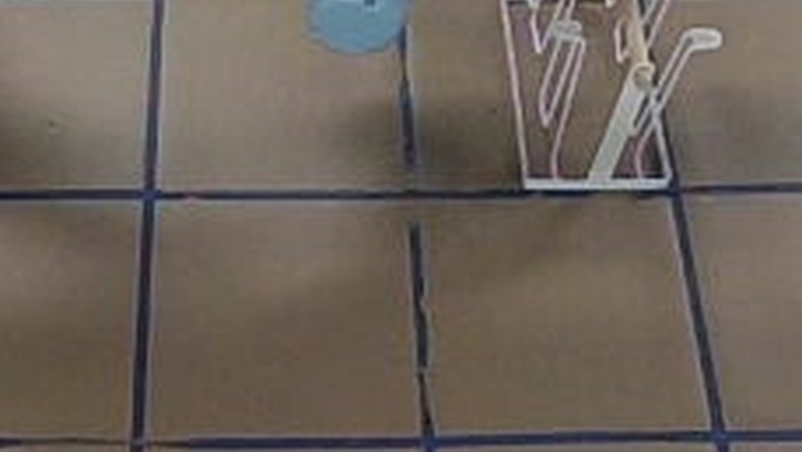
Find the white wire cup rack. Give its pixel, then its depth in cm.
(586, 117), 120.7 cm
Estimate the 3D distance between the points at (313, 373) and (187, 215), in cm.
19.2
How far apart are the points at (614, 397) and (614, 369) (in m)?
0.026
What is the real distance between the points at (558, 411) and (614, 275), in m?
0.144
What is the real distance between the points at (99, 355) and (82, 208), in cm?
15.1
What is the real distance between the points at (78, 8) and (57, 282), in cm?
31.1
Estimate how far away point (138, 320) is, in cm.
111.8
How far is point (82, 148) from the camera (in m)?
1.210
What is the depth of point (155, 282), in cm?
114.1
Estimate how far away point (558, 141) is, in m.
1.181
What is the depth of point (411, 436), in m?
1.062
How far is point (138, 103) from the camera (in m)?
1.233
